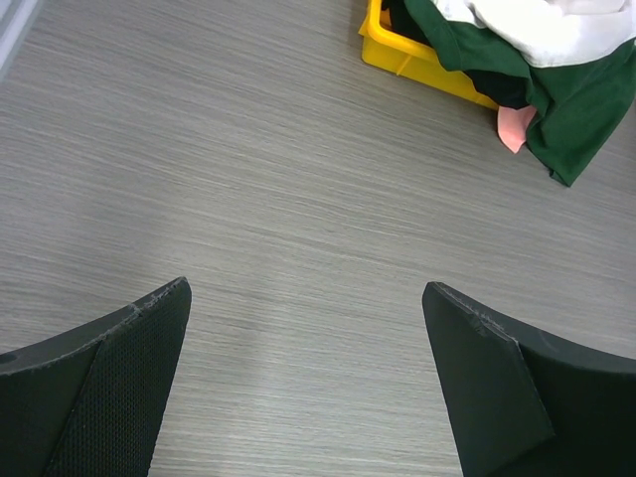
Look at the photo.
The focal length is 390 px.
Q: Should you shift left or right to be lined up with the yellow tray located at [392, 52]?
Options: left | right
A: right
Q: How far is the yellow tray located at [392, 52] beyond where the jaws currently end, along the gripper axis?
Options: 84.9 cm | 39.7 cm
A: 39.7 cm
